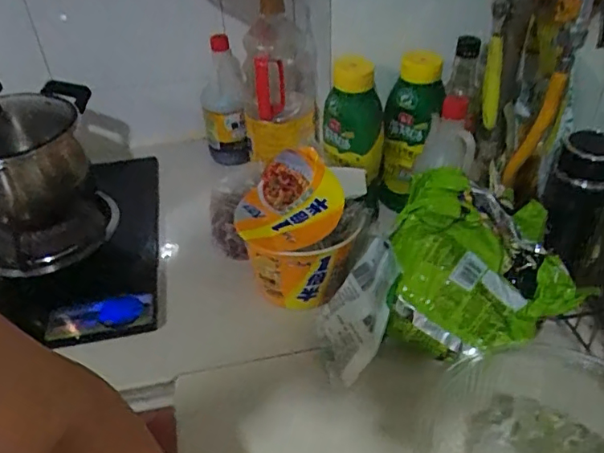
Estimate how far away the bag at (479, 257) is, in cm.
56.7
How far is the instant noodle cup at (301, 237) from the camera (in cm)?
68.3
